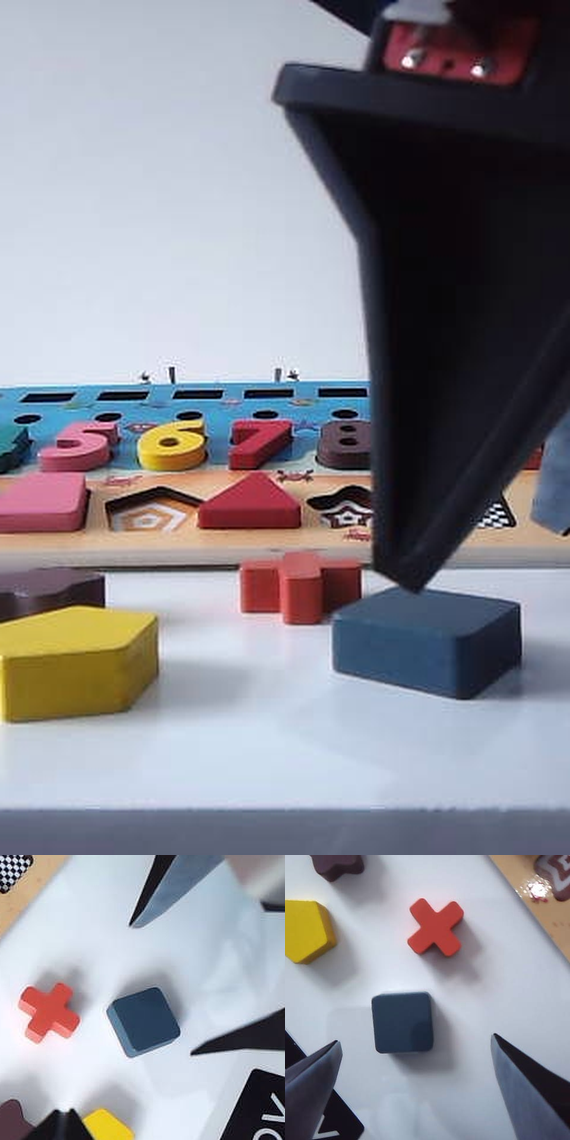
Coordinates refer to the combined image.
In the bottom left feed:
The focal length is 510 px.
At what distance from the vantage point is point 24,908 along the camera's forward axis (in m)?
0.341

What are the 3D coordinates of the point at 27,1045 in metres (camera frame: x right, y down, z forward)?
(-0.072, 0.030, 0.311)

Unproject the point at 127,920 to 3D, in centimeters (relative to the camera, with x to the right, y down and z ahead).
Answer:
(-1.2, -5.5, 37.4)

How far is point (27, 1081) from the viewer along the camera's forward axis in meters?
0.303

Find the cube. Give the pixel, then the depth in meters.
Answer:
(142, 1020), 0.333 meters

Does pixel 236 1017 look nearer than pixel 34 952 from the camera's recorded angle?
No

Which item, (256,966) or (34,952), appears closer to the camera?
(34,952)

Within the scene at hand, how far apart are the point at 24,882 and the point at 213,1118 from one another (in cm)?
21.9

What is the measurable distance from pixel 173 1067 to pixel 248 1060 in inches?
3.87

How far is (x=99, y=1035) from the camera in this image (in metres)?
0.334

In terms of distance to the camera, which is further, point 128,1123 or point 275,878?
point 128,1123

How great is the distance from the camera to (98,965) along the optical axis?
0.352 metres

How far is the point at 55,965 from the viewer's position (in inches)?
13.30

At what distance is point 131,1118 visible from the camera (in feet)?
1.049

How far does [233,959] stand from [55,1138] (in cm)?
32.1

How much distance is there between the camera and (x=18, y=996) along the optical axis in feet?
1.045

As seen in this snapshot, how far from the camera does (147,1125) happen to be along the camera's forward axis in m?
0.321

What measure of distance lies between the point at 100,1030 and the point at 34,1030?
5.1cm
